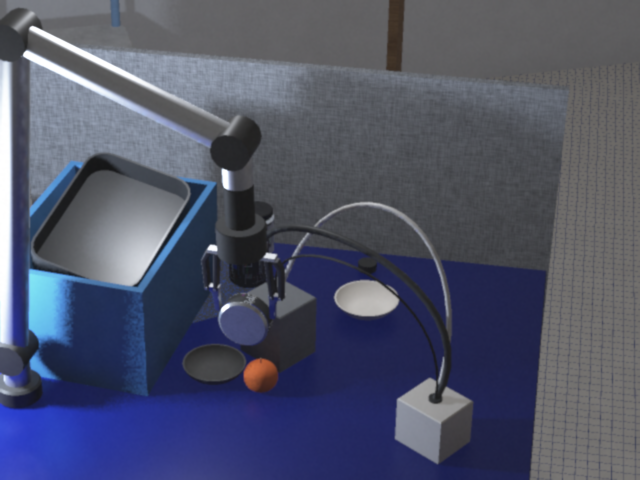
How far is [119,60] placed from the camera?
3404mm

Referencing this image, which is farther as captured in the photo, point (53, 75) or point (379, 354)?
point (53, 75)

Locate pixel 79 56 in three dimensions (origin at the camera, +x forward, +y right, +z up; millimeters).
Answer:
(2336, -364, 278)

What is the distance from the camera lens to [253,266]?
301.1cm

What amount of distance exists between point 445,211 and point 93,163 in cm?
90.2

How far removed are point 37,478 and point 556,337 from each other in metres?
2.079

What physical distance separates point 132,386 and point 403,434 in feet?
1.617

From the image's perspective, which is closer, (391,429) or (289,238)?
(391,429)

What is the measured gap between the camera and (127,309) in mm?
2652

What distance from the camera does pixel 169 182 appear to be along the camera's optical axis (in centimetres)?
289.8

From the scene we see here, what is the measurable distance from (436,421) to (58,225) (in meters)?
0.806

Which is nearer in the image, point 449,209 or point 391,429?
point 391,429

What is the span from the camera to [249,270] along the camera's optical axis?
9.890 feet

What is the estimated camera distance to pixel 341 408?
2720 millimetres

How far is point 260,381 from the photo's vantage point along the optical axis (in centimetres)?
272.1

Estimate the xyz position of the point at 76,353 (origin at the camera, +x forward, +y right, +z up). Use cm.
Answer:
(273.3, -43.1, -20.1)

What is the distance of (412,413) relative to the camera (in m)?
2.588
